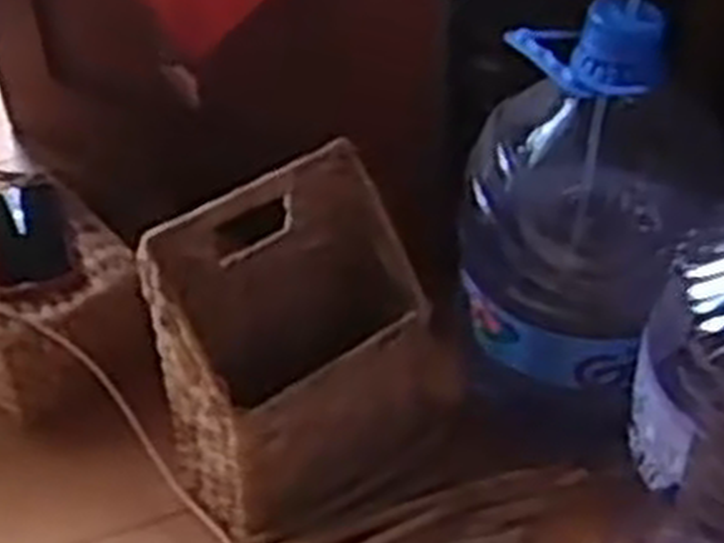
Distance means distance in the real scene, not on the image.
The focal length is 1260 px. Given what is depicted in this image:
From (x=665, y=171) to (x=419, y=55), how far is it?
0.869 ft

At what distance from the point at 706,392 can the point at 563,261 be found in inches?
8.17

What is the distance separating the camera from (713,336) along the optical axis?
834 mm

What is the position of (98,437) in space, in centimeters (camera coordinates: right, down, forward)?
(-26.0, 16.5, 125.3)

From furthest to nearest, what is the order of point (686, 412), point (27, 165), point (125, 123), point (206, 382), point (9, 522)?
1. point (27, 165)
2. point (125, 123)
3. point (9, 522)
4. point (206, 382)
5. point (686, 412)

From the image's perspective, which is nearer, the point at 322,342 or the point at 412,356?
the point at 412,356

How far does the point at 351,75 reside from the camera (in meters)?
1.240

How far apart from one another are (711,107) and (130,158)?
0.659 meters

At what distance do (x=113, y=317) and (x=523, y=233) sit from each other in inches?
16.02

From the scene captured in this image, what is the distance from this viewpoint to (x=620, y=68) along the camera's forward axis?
953 mm

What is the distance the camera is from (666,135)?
1.096m

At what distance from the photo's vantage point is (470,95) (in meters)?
1.235

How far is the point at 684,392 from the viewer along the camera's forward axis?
0.859 meters

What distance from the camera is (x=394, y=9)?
1167mm

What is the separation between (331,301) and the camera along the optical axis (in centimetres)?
119.0

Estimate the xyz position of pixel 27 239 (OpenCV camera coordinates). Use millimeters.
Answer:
(-473, -44, 1805)

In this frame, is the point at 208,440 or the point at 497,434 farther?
the point at 497,434

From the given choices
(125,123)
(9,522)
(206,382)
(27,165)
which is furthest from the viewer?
(27,165)

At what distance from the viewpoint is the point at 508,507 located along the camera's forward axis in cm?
113.5

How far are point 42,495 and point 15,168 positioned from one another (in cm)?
52.0

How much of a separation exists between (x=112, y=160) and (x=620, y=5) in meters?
0.694

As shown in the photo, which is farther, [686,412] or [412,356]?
[412,356]

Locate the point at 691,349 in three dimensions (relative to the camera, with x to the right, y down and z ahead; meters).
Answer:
(0.224, 0.053, 0.844)
